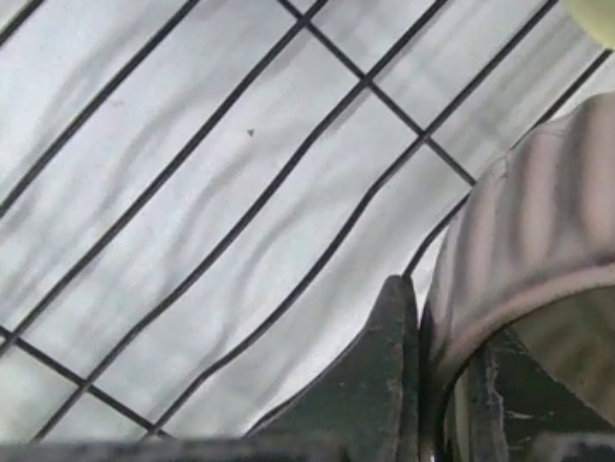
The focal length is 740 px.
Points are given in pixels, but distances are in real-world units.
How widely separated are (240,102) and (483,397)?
18.6cm

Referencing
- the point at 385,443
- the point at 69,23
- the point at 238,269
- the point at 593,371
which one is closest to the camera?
the point at 385,443

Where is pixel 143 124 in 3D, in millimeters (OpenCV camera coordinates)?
(-52, -35, 257)

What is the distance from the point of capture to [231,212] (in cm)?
26.7

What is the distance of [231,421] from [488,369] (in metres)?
0.209

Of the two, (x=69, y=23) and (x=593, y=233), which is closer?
(x=593, y=233)

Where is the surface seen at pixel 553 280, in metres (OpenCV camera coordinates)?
(0.031, 0.006, 0.090)

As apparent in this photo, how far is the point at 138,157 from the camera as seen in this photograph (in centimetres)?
26.0

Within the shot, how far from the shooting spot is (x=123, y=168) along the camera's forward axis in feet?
0.856

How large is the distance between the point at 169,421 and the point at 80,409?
30 millimetres

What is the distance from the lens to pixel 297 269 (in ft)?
0.898

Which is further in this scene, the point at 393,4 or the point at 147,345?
the point at 147,345

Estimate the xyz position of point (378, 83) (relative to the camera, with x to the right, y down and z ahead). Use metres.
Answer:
(0.025, -0.051, 0.255)

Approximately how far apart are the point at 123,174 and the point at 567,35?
160 millimetres

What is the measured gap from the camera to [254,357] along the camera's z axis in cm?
28.2

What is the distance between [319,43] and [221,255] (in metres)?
0.081

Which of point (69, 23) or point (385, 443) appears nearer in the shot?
point (385, 443)

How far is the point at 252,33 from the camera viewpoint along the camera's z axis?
0.821ft

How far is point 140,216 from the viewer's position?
10.48 inches

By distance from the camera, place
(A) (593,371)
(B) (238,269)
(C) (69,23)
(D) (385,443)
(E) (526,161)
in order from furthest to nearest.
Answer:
(B) (238,269), (C) (69,23), (A) (593,371), (E) (526,161), (D) (385,443)

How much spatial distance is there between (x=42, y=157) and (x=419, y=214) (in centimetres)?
12.6

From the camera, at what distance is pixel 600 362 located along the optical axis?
0.142m

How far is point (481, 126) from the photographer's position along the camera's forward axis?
261mm
